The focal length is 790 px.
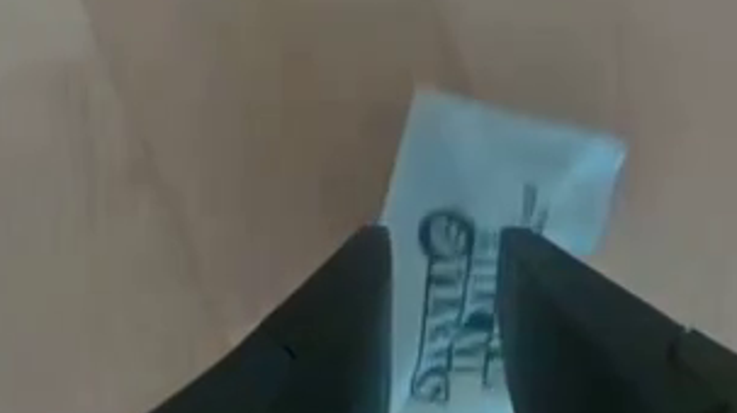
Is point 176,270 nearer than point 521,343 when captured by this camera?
No

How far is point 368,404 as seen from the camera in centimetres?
8.5

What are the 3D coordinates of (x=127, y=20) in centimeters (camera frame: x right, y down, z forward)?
(-3.3, -2.5, 10.6)

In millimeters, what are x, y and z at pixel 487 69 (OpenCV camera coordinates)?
(17, -20, 113)

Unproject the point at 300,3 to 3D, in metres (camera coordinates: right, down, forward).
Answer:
(-0.009, -0.028, 0.107)

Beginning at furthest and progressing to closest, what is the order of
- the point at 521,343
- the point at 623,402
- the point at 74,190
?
the point at 74,190
the point at 521,343
the point at 623,402

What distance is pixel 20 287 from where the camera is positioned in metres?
0.118

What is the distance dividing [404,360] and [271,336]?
0.165ft

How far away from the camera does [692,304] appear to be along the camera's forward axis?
5.17 inches

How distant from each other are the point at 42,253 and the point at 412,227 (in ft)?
0.179

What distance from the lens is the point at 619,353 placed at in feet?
0.232

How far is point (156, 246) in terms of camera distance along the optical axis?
0.387ft

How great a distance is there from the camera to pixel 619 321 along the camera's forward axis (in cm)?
7.6

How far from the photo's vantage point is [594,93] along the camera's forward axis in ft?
0.383

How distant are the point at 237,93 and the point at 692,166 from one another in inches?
2.77

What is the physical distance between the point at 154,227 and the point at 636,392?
75 mm

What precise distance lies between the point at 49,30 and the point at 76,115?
0.012 meters

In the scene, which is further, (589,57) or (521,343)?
(589,57)

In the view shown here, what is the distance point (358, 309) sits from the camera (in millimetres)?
79

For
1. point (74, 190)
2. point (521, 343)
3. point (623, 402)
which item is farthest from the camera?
point (74, 190)

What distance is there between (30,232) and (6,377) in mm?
25

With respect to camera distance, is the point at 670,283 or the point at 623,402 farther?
the point at 670,283

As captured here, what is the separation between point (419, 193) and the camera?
0.114 meters
